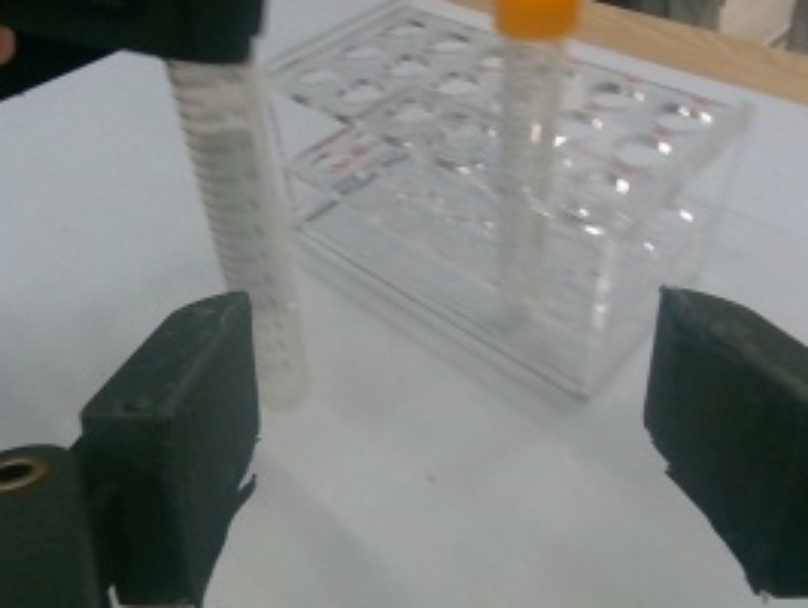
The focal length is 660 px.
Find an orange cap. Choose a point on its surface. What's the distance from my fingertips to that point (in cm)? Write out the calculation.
Where the fingertips would meet: at (458, 381), depth ≈ 11.2 cm
Orange cap: at (539, 22), depth ≈ 15.9 cm
Ahead = object depth − fingertip depth = 15.9 − 11.2 = 4.7 cm
Right of the fingertips ≈ 2.3 cm
Down from the fingertips ≈ -8.4 cm
Distance = √(ahead² + right² + down²) = √(4.7² + 2.3² + (-8.4)²) = 9.9 cm
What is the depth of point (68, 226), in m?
0.310
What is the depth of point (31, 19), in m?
0.100
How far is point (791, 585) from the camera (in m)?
0.076
